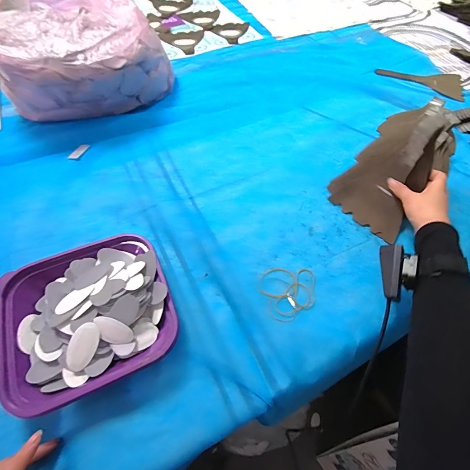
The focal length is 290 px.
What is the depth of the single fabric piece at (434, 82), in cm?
73.5
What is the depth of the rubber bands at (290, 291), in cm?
41.6
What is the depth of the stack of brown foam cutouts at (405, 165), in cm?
48.0
